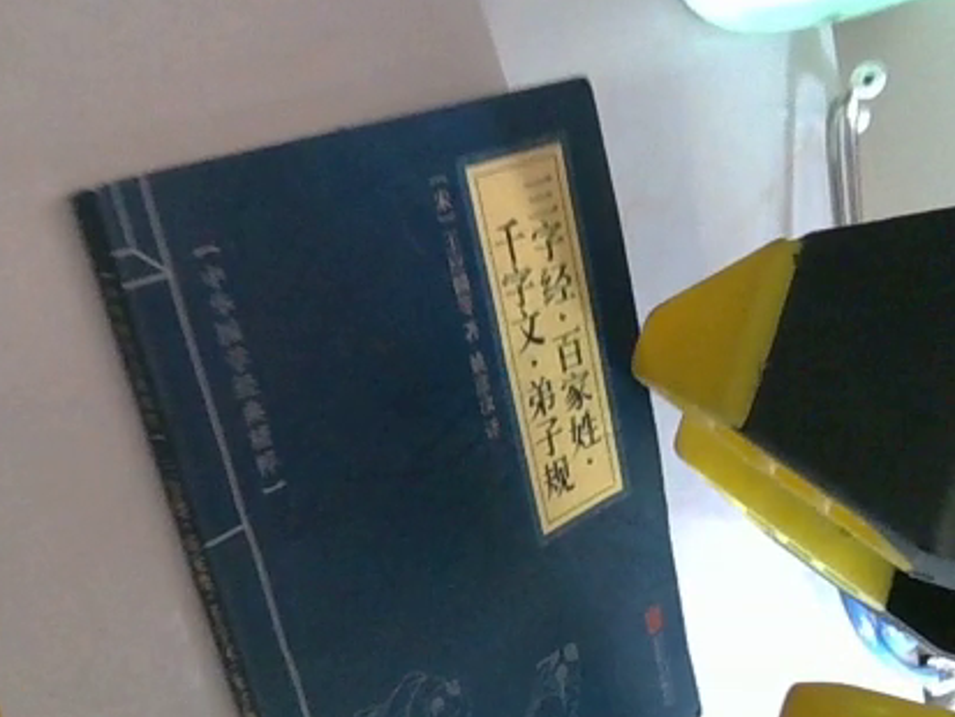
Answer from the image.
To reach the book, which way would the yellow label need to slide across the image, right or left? left
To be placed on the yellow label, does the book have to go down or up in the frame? up
